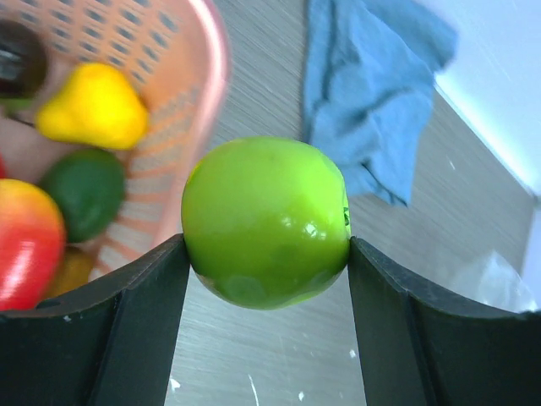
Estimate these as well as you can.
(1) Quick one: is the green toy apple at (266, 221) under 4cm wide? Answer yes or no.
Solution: No.
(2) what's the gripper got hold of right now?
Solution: a shiny green apple-like fruit
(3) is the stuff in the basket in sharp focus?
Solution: no, it's blurry
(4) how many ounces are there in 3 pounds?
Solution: there are 48 ounces in 3 pounds.
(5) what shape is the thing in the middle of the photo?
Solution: roundish, like a ball
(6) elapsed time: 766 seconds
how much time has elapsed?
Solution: 766 seconds
